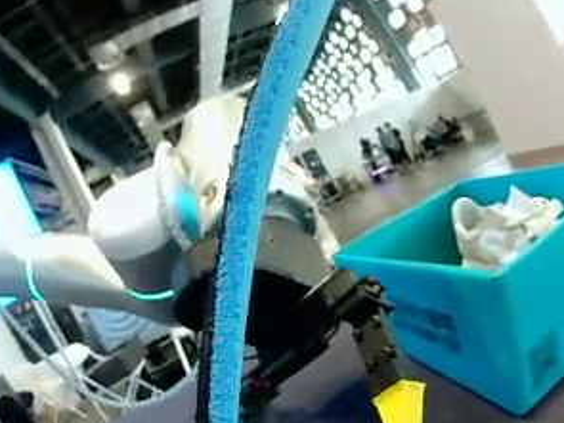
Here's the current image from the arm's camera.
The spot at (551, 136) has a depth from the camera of 4.51 m.
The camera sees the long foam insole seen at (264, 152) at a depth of 0.07 m.
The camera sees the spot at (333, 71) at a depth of 8.09 m.
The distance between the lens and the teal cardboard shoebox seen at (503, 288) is 0.27 m.
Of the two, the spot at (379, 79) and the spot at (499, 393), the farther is the spot at (379, 79).
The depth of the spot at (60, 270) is 0.44 m.
